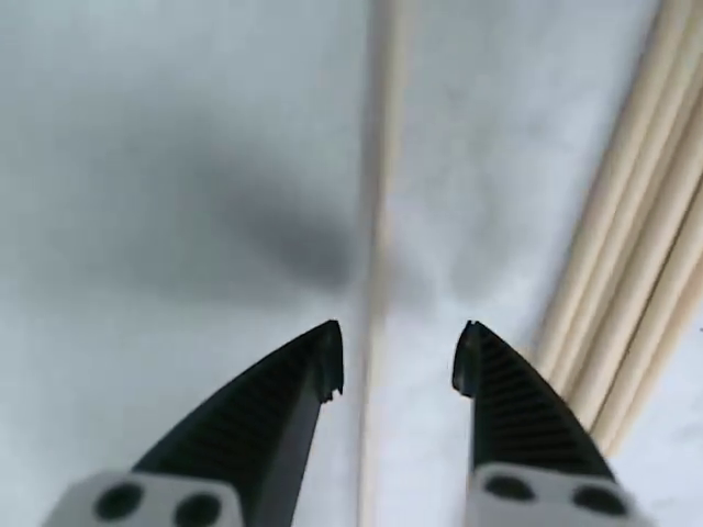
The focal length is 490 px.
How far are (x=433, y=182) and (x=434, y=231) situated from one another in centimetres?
1.3

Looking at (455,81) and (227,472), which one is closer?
(227,472)

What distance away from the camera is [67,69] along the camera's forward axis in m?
0.123

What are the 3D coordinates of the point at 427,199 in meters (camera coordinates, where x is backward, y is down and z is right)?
(-0.133, -0.017, 0.018)

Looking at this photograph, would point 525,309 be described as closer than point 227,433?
No

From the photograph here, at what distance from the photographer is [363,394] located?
15.2 cm

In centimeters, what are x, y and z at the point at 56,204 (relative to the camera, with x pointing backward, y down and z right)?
(-13.3, -1.6, -8.2)

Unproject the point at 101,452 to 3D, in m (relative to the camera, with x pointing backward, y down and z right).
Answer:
(-0.159, 0.061, -0.083)

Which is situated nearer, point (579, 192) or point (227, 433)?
point (227, 433)

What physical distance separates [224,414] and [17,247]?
8.6 cm

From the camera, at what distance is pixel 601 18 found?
0.120 m

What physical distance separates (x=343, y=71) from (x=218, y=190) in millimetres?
44

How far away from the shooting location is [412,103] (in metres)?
0.126

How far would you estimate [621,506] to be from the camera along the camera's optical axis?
0.240ft

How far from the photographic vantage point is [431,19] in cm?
11.9

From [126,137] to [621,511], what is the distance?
0.132 meters

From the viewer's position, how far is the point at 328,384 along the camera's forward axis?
12.5cm

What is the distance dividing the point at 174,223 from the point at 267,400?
0.193 ft

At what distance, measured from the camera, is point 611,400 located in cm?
14.7

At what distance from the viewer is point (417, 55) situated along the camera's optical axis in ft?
0.400
